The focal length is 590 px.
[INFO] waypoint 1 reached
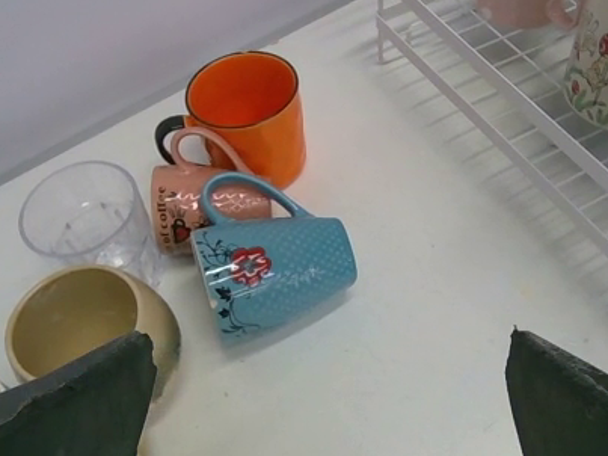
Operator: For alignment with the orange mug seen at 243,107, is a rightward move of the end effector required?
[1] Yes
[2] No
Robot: 2
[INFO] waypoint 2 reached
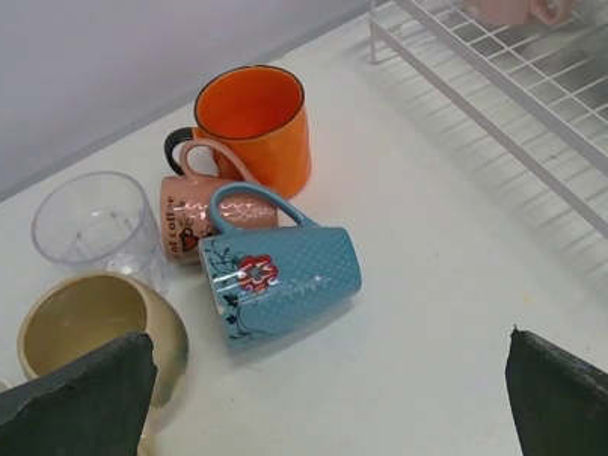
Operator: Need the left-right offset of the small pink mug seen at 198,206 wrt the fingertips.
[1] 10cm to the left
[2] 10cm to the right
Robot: 1
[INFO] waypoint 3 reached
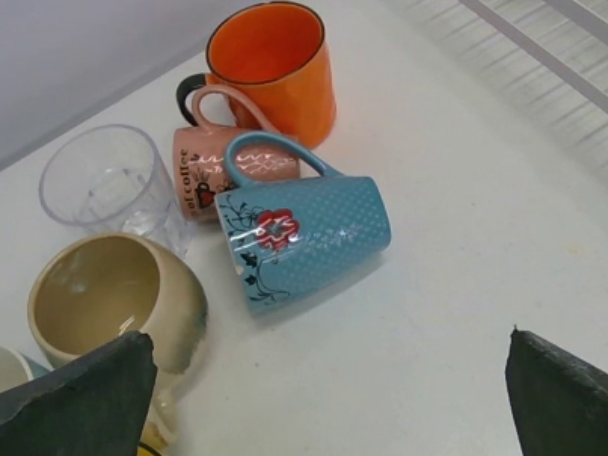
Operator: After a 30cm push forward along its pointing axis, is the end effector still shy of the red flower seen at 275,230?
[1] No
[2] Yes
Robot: 1
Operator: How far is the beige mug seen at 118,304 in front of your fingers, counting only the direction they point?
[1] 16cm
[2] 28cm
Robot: 1
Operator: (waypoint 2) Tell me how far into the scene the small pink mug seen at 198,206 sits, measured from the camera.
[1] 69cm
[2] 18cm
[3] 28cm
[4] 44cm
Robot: 4
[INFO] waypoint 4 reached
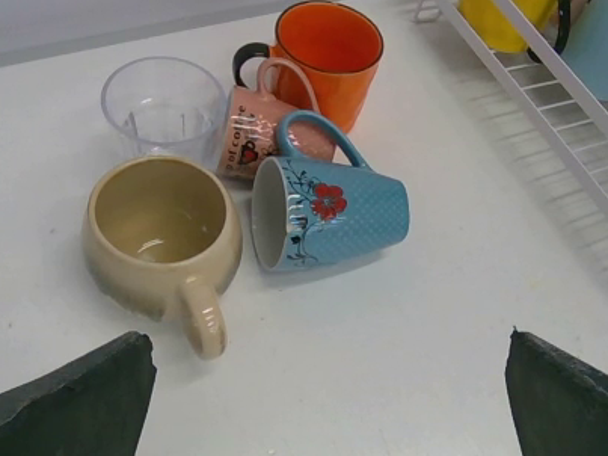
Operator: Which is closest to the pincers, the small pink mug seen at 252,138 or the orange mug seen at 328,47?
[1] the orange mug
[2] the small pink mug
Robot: 2
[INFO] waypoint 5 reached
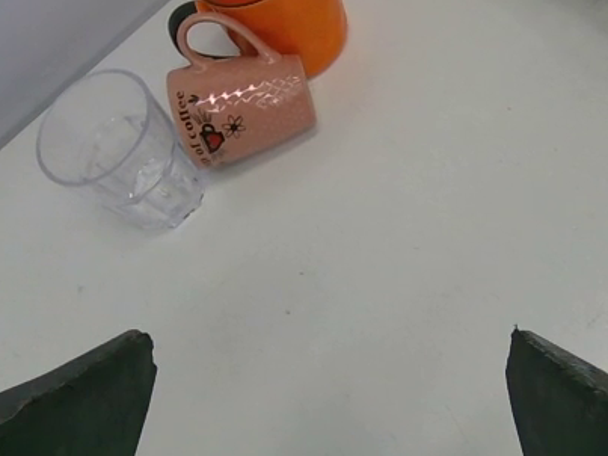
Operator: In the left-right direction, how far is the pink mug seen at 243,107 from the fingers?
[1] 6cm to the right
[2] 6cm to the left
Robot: 2
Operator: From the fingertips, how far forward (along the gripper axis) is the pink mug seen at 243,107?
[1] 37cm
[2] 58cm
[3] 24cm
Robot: 3
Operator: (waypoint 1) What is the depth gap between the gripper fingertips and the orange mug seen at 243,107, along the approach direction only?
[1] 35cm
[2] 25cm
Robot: 1
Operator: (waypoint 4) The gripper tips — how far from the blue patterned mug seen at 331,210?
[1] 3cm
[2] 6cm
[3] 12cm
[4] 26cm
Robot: 4
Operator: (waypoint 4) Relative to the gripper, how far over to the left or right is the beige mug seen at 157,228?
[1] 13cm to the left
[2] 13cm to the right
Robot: 1
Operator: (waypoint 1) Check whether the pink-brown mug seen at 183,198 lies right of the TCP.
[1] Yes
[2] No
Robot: 2
